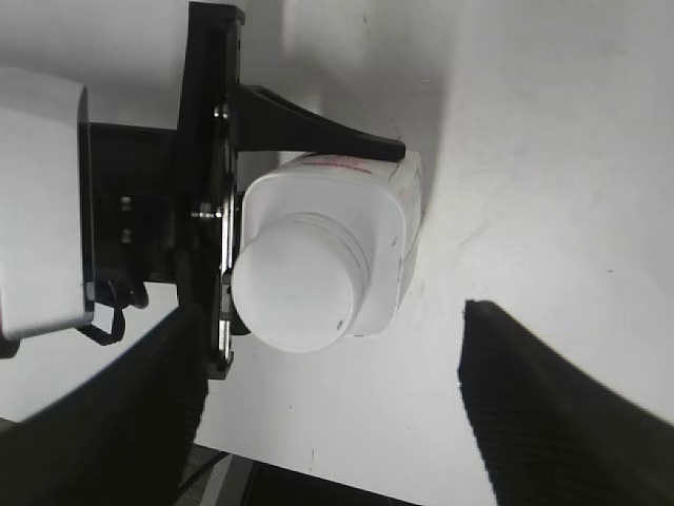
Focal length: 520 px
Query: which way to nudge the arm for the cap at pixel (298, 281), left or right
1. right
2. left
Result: 2. left
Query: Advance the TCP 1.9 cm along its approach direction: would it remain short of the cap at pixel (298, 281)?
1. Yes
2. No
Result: 1. Yes
